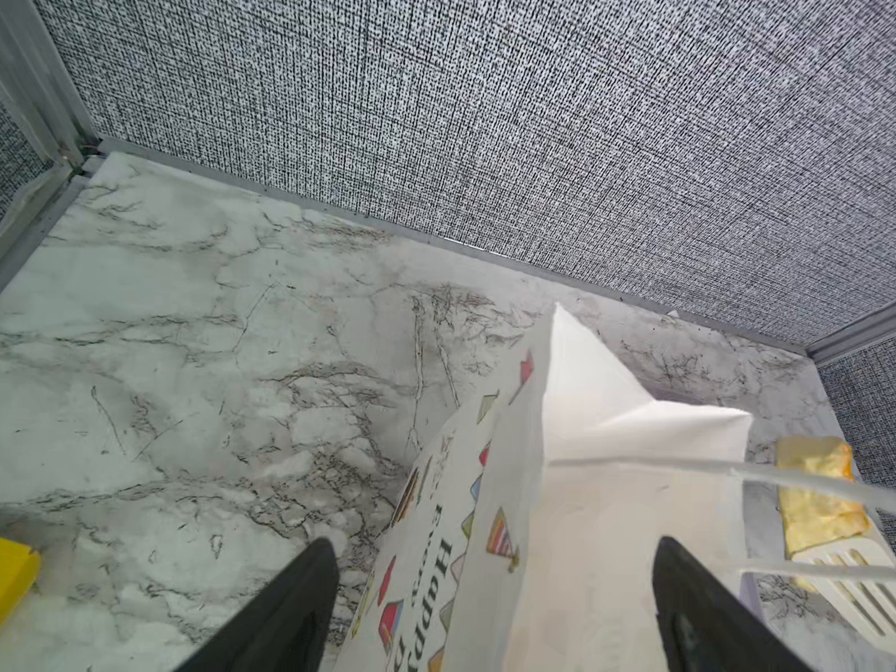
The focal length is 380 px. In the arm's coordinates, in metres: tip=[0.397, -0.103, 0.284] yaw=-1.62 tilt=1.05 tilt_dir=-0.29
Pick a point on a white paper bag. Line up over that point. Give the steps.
White paper bag: pixel (511, 579)
Going straight down, the gripper lands at: (395, 574)
Gap right in the image: about 0.002 m
Gap up in the image: about -0.004 m
Image right, in the arm's axes = (cos(yaw), sin(yaw)) = (cos(-1.62), sin(-1.62)) = (-0.049, -0.999)
Image up, in the arm's axes = (-sin(yaw), cos(yaw)) = (0.999, -0.049)
Move = gap right * image right + gap up * image up = 0.002 * (-0.049, -0.999) + (-0.004) * (0.999, -0.049) = (-0.004, -0.002) m
Goal = tip + move = (0.397, -0.103) + (-0.004, -0.002) = (0.393, -0.105) m
Length of the move = sqrt((-0.004)^2 + (-0.002)^2) = 0.004 m
Already lined up (within 0.02 m)? 0.004 < 0.02, so yes
